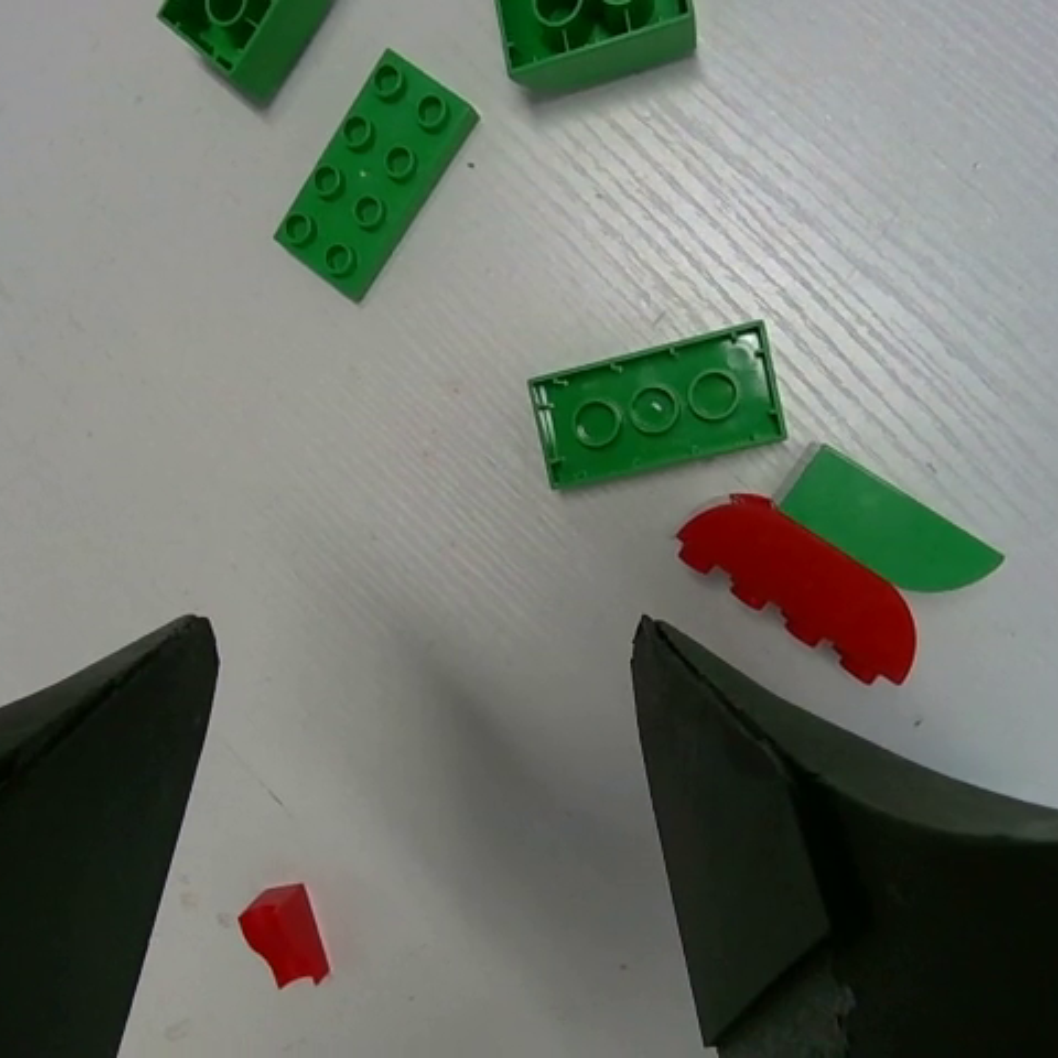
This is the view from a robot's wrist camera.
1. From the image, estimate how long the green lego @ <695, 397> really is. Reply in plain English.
It's about 0.064 m long.
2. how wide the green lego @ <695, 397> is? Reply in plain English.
Just about 0.031 m.
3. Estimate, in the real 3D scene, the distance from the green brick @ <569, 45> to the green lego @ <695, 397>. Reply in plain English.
~0.097 m
